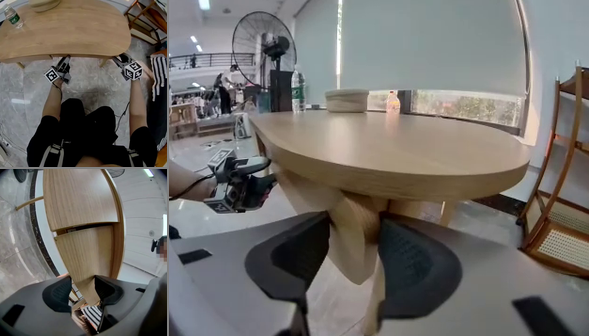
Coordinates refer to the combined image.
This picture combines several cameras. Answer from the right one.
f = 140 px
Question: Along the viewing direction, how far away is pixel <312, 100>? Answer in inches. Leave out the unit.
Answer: 87.1

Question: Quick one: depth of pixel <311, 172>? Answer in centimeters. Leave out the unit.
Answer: 8.6

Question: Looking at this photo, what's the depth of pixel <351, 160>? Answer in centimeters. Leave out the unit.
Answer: 8.5

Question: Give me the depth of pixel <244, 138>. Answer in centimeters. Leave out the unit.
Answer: 170.5

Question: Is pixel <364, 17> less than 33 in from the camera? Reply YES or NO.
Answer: NO

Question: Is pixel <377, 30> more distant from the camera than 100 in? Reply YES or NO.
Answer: NO

